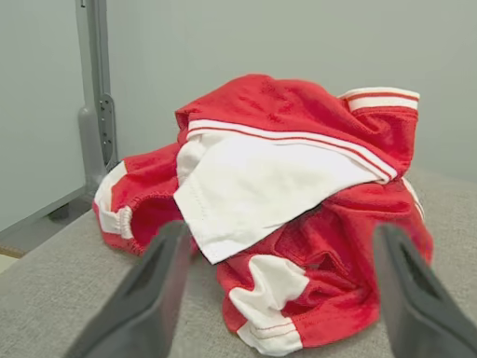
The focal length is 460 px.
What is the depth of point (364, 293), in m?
0.28
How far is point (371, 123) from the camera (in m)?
0.31
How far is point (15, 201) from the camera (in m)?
0.81
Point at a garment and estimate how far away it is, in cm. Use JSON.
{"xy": [276, 174], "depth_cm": 28.5}
